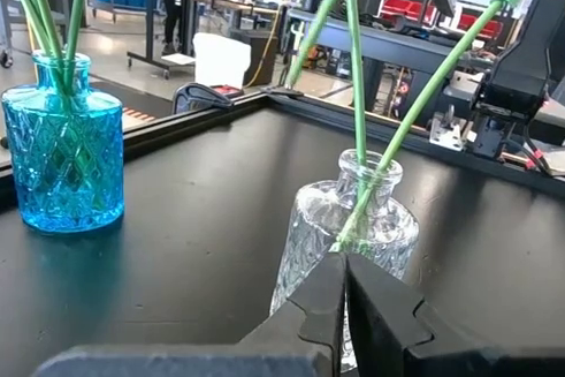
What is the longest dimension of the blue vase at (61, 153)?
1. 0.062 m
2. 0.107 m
2

